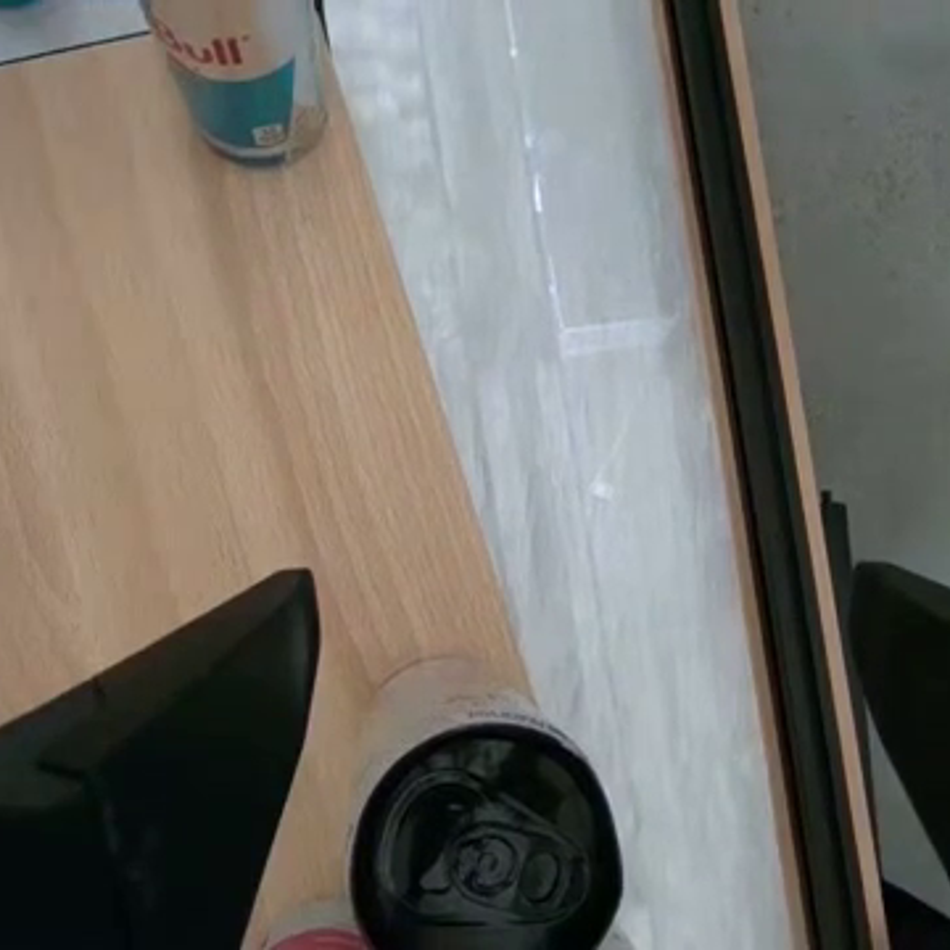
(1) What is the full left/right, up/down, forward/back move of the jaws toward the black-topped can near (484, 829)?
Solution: The move is 13 mm left, 65 mm down and 34 mm forward.
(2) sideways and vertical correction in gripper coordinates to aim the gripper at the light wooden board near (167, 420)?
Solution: The sideways and vertical offset from the gripper's axis to the light wooden board near (167, 420) is 134 mm left and 38 mm down.
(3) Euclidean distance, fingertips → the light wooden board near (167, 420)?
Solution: Estimated at 254 mm.
